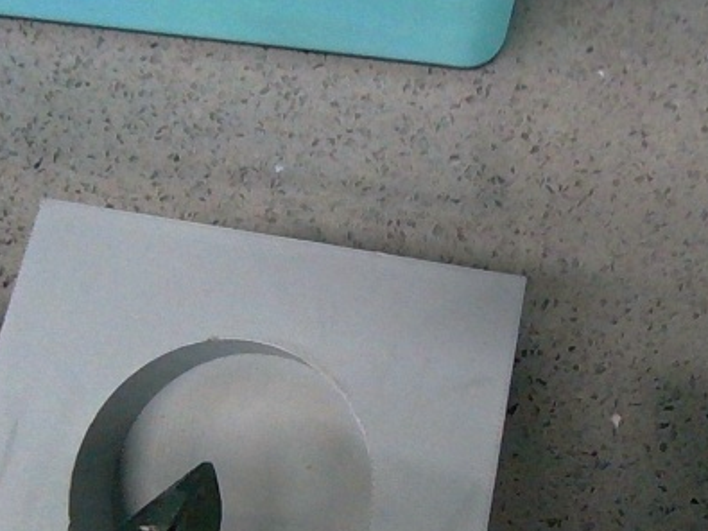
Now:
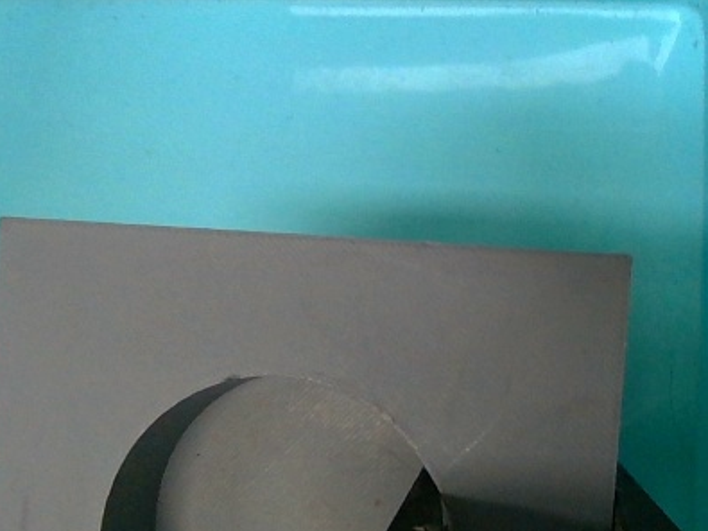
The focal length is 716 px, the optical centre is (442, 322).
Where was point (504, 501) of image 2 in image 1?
moved
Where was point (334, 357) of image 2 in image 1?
moved
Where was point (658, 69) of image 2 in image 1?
out of view
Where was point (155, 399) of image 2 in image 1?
moved
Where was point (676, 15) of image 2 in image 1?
out of view
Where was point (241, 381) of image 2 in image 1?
moved
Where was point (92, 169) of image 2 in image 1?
out of view
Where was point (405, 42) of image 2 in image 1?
out of view
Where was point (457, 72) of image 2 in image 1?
out of view
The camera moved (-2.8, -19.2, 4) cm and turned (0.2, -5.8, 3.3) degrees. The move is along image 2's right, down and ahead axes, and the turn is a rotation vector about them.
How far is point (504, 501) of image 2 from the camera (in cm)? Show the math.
Same point in image 1: it moved, so can't triangulate
Depth by eye ~ 8.9 cm
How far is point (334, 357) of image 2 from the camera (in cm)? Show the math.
Same point in image 1: it moved, so can't triangulate
Depth by eye ~ 9.3 cm
